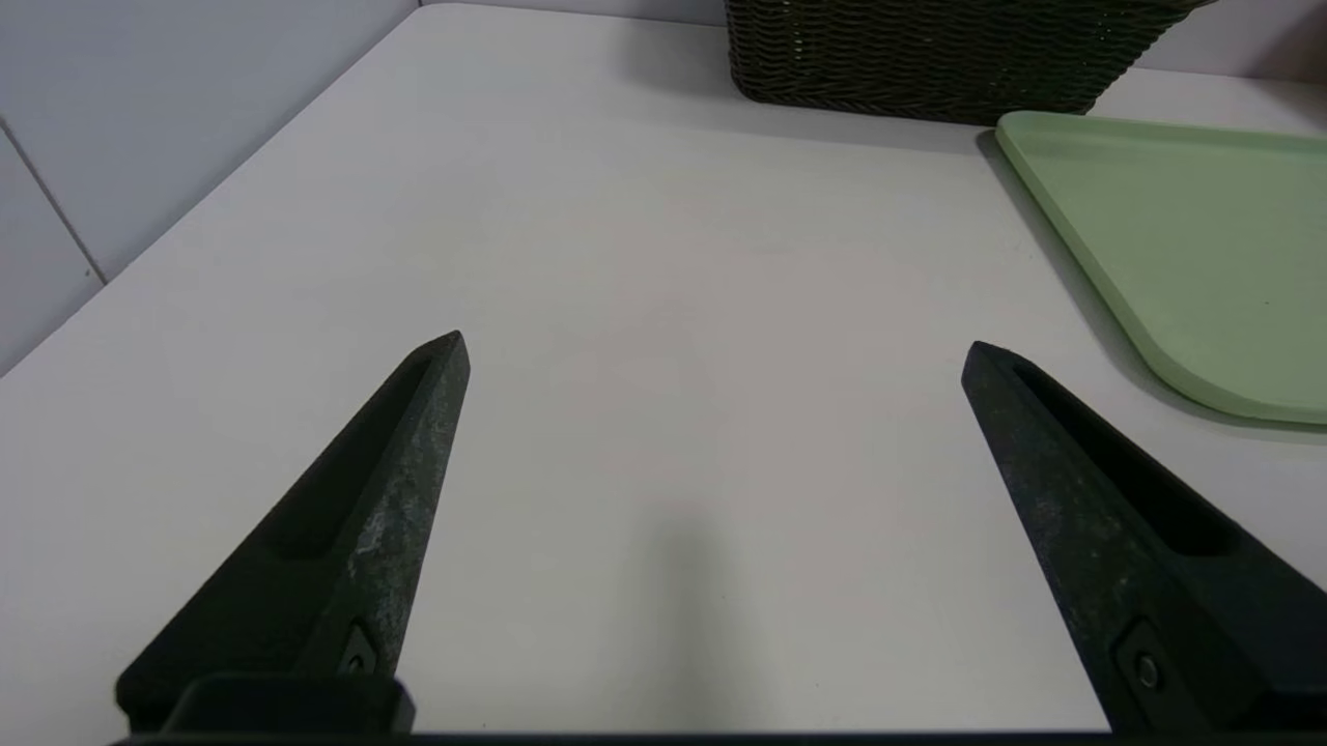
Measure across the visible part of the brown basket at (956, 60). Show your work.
True size ≈ 24.0 cm
Edge pixels: (731, 62), (1132, 62)
Size in the image = 1132 − 731 = 401 px
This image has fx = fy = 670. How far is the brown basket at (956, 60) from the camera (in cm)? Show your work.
Distance = focal length × true size / size in the image = 670 × 24.0 / 401 = 40.1 cm
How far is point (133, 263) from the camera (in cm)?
28.3
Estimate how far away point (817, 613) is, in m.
0.187
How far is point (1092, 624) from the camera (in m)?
0.085
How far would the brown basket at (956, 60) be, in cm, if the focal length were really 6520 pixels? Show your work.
Distance = focal length × true size / size in the image = 6520 × 24.0 / 401 = 390.2 cm
